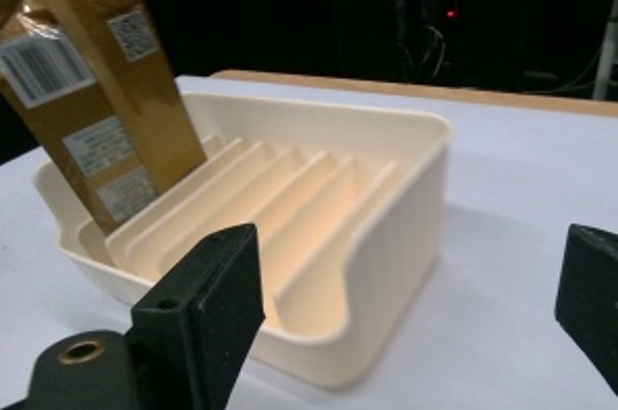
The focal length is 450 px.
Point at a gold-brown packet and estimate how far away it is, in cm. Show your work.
Position in the image: (75, 102)
Endpoints: (22, 119), (151, 22)
Apparent size = √((151 - 22)² + (119 - 22)²) = 161 px
Actual size ≈ 8.6 cm
Depth = focal length · actual size / apparent size = 450 · 8.6 / 161 = 24.0 cm
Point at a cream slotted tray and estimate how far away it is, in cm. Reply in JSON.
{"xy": [388, 226], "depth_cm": 19.9}
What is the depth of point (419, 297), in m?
0.275
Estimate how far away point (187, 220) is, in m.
0.265
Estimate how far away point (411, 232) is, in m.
0.230
